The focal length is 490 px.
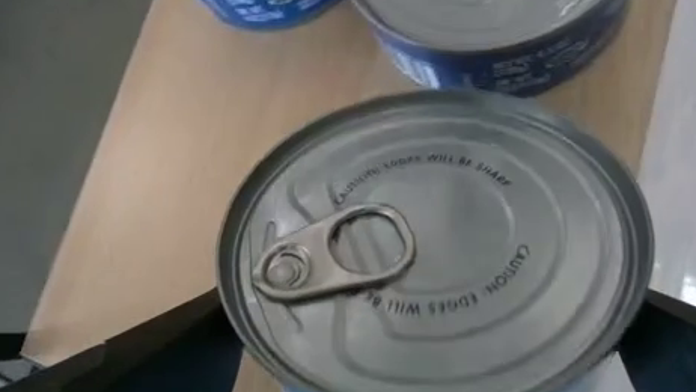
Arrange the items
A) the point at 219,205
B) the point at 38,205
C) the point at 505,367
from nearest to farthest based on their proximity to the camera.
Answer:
the point at 505,367
the point at 219,205
the point at 38,205

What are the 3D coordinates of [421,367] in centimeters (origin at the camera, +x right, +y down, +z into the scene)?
(1.2, 2.9, 7.9)

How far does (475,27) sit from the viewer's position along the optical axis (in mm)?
125

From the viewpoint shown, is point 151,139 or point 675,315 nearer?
point 675,315

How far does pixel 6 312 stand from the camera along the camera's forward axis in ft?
5.049

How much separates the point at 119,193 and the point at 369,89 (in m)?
0.103

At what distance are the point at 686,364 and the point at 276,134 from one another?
13.4 cm

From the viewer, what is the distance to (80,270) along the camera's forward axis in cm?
19.0

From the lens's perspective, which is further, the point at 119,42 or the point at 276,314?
the point at 119,42

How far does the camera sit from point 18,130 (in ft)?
5.644

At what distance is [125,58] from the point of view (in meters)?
1.619

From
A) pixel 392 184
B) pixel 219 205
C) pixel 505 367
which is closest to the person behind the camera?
pixel 505 367

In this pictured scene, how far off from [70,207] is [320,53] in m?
1.610

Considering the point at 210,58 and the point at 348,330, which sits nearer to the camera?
the point at 348,330

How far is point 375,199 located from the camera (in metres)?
0.097

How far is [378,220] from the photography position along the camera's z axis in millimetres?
94

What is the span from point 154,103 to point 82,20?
1831mm

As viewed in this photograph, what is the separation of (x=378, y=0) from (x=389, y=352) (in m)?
0.098

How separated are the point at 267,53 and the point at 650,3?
12.6cm

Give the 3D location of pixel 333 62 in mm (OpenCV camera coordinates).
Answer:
(-4, -46, 171)

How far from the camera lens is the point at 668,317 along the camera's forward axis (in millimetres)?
83

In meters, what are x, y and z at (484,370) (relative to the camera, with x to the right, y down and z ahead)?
(0.022, 0.029, 0.077)

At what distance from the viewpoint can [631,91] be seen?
13.5cm
